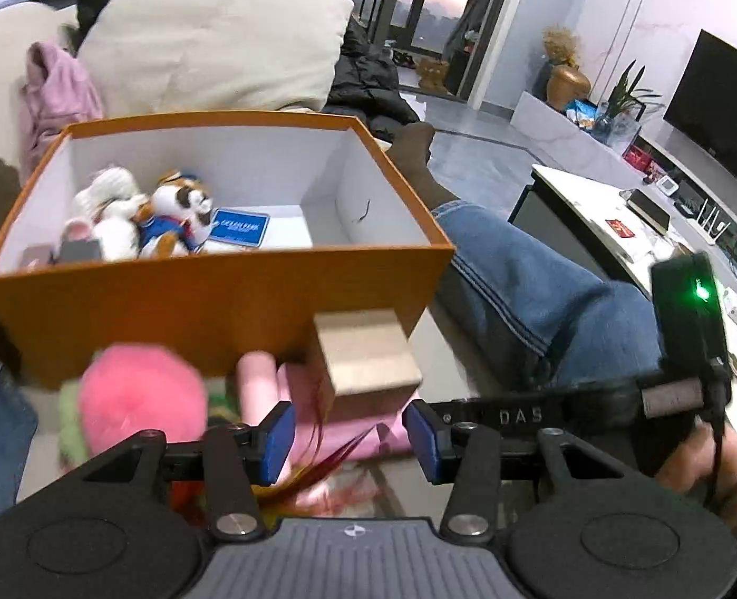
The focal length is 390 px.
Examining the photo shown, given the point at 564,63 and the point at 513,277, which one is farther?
the point at 564,63

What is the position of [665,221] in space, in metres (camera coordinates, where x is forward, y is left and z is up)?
(0.876, -0.856, 0.234)

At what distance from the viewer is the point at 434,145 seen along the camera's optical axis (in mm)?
1977

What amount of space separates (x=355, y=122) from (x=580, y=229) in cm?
61.0

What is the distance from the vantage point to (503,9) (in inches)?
85.04

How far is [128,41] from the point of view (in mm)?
411

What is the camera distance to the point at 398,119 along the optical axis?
2.345 ft

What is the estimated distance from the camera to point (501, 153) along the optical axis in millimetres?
2150

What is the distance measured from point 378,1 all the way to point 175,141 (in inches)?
90.81

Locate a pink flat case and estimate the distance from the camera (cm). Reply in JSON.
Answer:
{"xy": [347, 426], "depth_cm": 25.3}

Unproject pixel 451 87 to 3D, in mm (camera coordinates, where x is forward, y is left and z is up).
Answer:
(2887, -699, 1767)

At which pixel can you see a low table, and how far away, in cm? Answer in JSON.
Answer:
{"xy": [615, 216], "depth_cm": 77.1}

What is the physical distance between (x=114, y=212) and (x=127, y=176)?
0.116ft

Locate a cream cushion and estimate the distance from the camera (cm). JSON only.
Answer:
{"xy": [214, 42], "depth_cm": 46.4}

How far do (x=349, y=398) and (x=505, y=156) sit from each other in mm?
2267

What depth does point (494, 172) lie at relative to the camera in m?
1.908

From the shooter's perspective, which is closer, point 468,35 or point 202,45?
point 202,45

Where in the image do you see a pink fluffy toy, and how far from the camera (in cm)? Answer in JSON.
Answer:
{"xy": [141, 401], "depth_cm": 17.6}

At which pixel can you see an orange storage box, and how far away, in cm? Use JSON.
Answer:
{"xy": [224, 300], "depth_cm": 21.9}

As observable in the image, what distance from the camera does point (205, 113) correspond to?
322mm

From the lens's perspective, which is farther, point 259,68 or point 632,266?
point 632,266

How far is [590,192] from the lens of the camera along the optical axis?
2.824ft

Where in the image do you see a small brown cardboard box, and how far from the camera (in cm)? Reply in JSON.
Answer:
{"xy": [366, 365], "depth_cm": 23.8}
